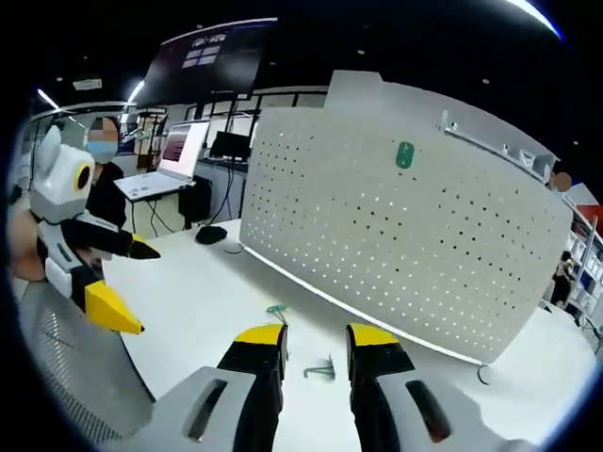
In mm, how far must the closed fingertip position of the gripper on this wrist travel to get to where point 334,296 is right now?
284

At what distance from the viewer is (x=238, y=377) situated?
0.160 ft

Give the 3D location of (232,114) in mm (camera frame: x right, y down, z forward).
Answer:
(-2187, -3147, 4378)

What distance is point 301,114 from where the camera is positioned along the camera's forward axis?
35.8cm

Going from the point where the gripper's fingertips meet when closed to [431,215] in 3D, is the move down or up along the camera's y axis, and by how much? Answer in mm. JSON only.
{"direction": "up", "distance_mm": 80}

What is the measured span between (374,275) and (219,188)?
97.00 inches

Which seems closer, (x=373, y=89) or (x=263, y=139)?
(x=263, y=139)

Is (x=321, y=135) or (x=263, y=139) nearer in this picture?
(x=321, y=135)

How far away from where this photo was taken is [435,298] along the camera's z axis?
289 mm

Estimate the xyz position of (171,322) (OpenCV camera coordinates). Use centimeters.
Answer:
(-22.8, 14.8, 23.6)

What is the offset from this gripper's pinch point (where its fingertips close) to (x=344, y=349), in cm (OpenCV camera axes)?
(4.0, 14.2, 15.8)

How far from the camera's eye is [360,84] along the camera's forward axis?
7.713ft

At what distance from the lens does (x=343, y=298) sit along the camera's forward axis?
38.9 centimetres

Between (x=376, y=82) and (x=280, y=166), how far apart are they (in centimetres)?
295.1

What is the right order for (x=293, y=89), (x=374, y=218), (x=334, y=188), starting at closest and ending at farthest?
(x=374, y=218)
(x=334, y=188)
(x=293, y=89)

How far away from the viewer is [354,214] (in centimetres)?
34.4

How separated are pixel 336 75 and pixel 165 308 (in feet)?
11.341

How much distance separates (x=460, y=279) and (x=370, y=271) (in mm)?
166

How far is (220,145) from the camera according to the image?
2.567 meters

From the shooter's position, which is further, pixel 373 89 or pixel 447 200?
pixel 373 89

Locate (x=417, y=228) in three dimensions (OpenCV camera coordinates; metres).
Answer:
(0.168, -0.004, 0.291)

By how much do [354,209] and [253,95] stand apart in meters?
5.183

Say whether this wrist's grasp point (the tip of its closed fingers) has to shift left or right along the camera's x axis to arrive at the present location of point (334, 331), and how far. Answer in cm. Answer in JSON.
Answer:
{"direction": "right", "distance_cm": 2.5}

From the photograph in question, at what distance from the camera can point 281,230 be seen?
17.41 inches

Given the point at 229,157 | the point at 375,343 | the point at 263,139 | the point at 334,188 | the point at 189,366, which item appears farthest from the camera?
the point at 229,157

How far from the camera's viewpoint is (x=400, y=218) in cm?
30.3

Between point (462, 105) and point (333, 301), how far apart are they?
311.5 cm
